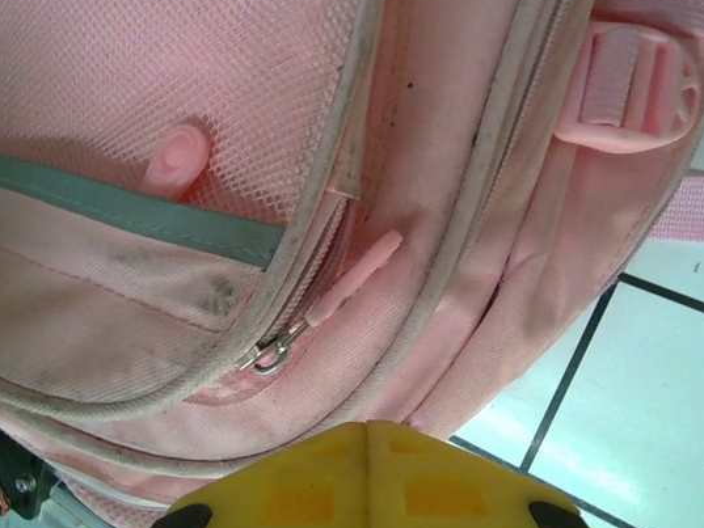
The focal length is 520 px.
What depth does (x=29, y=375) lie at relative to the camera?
0.128m

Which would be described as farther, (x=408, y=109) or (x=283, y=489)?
(x=408, y=109)

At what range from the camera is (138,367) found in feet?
0.390

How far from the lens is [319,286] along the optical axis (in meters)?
0.115

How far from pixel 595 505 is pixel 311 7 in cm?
22.9

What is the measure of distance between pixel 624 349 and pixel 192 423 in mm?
171

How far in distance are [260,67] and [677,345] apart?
190mm

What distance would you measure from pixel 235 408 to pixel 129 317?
3.7 cm

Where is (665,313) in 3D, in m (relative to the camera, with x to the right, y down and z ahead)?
(0.125, 0.020, 0.204)

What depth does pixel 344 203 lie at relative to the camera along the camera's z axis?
114mm

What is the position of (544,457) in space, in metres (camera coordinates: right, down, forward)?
(0.086, 0.087, 0.230)

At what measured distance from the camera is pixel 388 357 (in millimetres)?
126

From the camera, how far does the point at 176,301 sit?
0.119 m

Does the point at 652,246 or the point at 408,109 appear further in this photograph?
the point at 652,246

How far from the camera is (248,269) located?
111 mm

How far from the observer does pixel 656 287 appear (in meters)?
0.204

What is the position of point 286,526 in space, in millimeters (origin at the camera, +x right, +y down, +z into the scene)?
(-8, 30, 60)

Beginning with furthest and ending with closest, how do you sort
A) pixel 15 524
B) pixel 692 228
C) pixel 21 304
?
pixel 15 524 > pixel 692 228 > pixel 21 304

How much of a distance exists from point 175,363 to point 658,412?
19.4 centimetres

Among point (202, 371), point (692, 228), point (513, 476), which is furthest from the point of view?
point (692, 228)

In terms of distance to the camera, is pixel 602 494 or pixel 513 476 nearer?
pixel 513 476

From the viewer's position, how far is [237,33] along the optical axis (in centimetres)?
11.7
